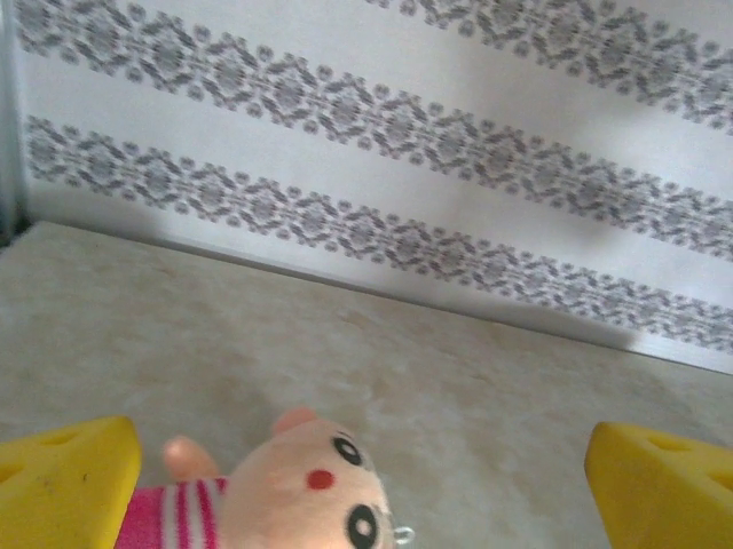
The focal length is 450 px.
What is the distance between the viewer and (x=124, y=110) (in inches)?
18.03

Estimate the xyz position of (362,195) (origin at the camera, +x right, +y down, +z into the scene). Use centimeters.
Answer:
(0.4, -9.5, 51.8)

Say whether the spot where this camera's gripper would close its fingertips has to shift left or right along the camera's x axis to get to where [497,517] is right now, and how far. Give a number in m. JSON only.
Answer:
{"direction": "right", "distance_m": 0.112}

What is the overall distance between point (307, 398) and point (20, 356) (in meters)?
0.233

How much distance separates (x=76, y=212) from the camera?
20.22 inches

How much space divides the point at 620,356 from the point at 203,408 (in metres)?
0.565

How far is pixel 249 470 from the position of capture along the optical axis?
9.77 inches

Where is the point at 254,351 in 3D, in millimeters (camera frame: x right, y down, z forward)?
(-100, 70, 432)

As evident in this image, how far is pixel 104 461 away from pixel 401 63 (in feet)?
1.462

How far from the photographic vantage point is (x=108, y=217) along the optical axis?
51.9 centimetres

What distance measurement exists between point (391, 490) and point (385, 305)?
0.802 ft

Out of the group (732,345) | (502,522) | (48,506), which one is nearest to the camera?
(48,506)

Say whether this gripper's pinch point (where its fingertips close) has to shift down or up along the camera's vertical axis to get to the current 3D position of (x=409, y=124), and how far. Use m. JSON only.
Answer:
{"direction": "up", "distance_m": 0.198}

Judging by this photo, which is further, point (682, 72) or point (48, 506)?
point (682, 72)

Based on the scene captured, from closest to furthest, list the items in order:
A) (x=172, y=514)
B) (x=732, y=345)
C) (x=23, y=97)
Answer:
(x=172, y=514), (x=23, y=97), (x=732, y=345)

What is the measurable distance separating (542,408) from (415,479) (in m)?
0.197

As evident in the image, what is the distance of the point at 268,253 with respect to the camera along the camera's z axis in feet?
1.815

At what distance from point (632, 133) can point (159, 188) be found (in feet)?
1.728

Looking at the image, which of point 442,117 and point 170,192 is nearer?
point 442,117

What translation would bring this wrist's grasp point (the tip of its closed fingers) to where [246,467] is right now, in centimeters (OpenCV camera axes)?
(-6.4, 7.2, 15.8)

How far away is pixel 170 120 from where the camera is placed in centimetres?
46.5

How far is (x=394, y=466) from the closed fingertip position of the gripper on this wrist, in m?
0.308

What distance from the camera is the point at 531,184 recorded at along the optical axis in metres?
0.517

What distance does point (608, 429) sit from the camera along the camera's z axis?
0.088m

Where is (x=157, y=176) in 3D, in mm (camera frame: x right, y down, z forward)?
(-223, -113, 497)

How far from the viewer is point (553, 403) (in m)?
0.504
